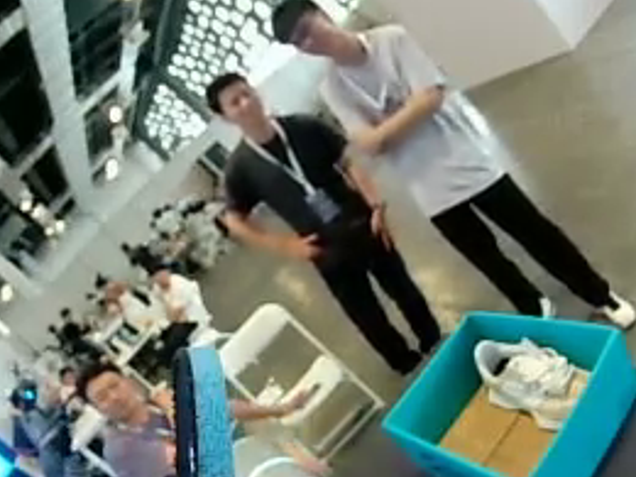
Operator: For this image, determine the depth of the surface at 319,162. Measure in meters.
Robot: 2.12 metres
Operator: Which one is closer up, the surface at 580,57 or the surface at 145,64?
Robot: the surface at 580,57
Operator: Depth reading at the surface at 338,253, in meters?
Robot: 2.18 metres
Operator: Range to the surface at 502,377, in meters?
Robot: 0.85 metres
